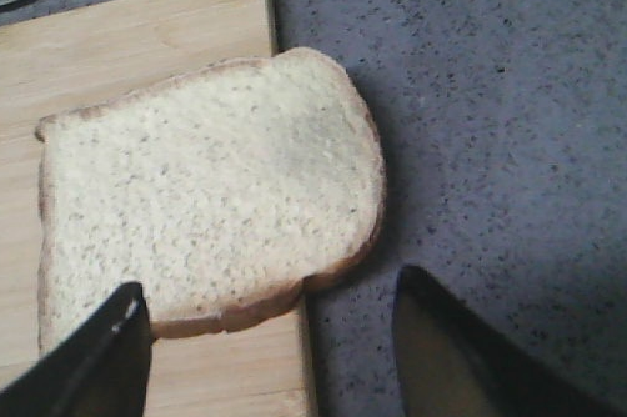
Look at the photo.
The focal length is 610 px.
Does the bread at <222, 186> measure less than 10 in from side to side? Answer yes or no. Yes.
